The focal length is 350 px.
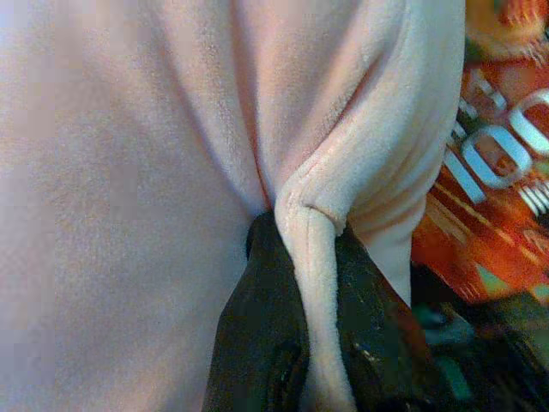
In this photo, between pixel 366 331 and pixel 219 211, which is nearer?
pixel 366 331

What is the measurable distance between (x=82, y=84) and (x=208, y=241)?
42 millimetres

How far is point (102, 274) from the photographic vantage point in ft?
0.229

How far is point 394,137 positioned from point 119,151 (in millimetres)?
56

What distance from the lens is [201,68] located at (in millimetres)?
68

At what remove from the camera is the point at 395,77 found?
0.071 m

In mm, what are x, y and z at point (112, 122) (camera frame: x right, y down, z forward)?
(-32, -16, 69)

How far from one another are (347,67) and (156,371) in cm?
7.7

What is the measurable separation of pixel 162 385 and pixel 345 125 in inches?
2.78

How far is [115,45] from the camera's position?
66 mm

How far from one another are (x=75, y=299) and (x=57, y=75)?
0.043 meters

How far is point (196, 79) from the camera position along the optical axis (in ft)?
0.227

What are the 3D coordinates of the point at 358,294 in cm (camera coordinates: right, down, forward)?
(1.5, 1.6, 6.3)

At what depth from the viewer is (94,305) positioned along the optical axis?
7.0 centimetres

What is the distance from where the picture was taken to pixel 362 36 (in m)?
0.067

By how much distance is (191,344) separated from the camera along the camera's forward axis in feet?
0.275

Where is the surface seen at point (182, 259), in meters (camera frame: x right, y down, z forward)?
(-0.021, 0.013, 0.081)

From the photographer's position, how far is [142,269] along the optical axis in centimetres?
7.4
